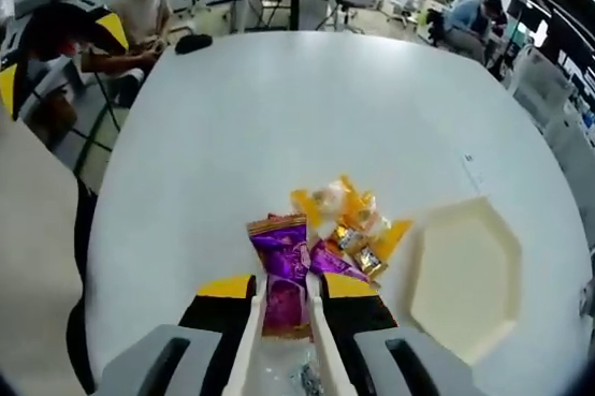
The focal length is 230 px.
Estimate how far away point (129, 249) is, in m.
0.203
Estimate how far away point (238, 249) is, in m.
0.217
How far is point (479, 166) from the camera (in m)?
0.296
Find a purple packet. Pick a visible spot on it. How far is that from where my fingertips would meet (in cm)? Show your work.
Where the fingertips would meet: at (307, 259), depth ≈ 12.8 cm
Purple packet: at (277, 236), depth ≈ 13.5 cm
Forward = object depth - fingertip depth = 13.5 - 12.8 = 0.7 cm
Right of the fingertips ≈ -1.8 cm
Down from the fingertips ≈ -1.3 cm
Straight-line distance = √(forward² + right² + down²) = √(0.7² + (-1.8)² + (-1.3)²) = 2.3 cm
